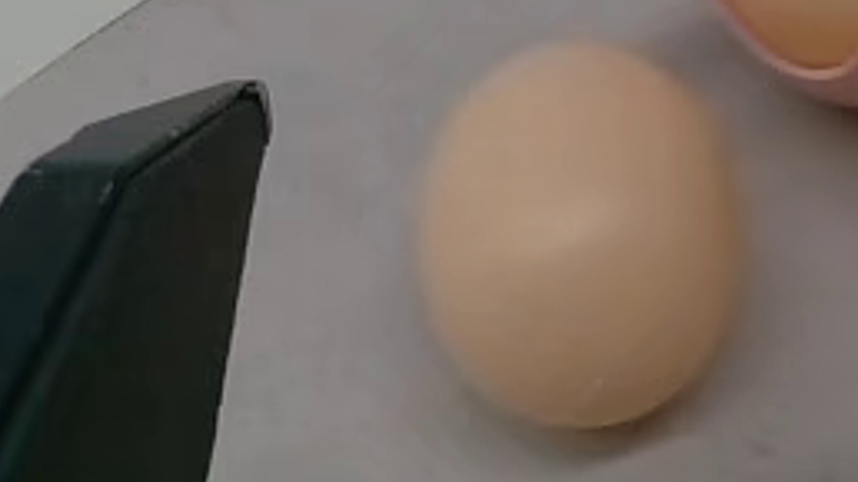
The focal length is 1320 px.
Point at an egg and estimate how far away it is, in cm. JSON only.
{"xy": [580, 191], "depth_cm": 14.5}
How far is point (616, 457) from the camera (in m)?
0.157
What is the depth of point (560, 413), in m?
0.148
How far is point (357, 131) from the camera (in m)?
0.201
